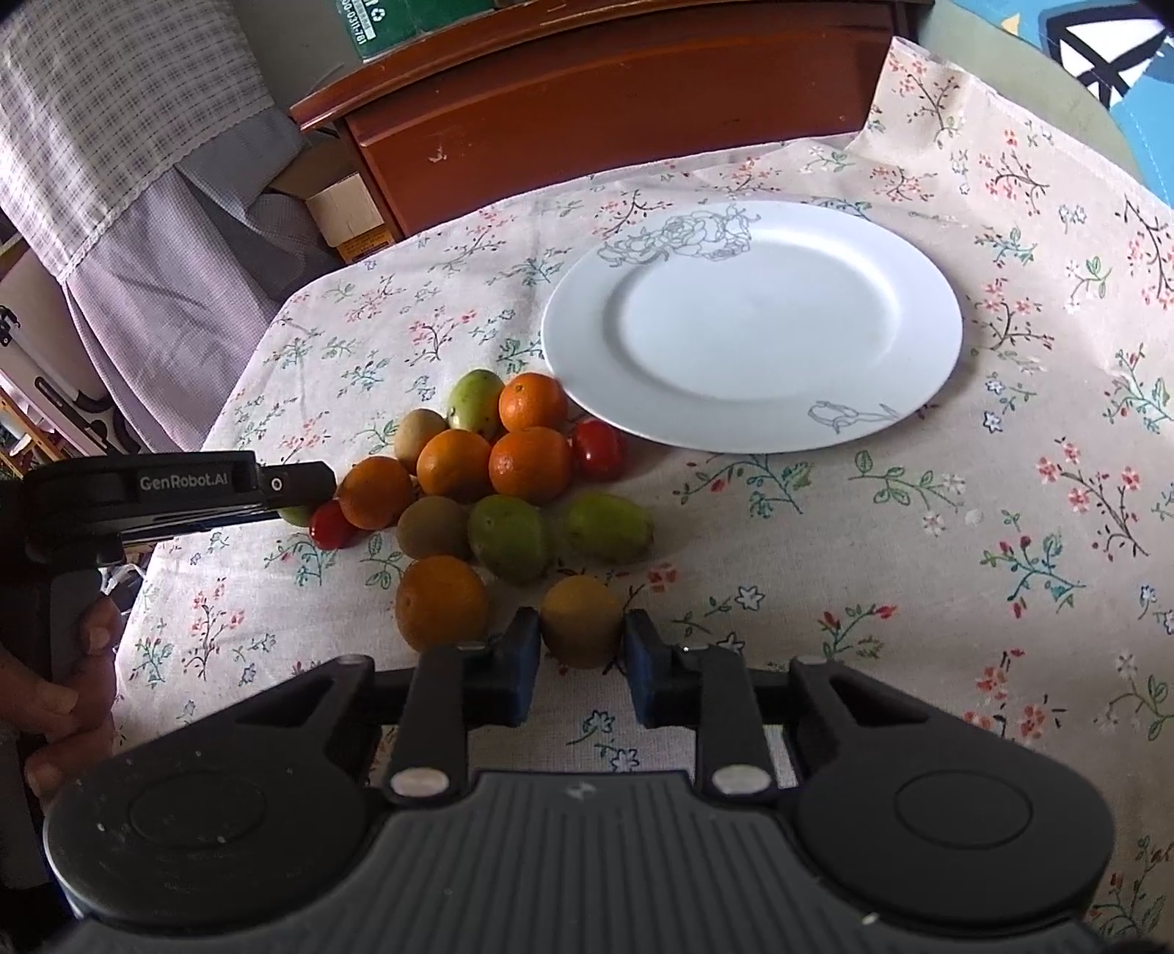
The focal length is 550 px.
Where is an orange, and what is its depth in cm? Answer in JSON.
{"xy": [532, 465], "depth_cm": 19.9}
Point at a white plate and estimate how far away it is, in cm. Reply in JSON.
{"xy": [743, 326], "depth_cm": 23.7}
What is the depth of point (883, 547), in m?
0.16
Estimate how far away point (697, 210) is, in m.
0.29
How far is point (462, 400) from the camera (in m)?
0.23
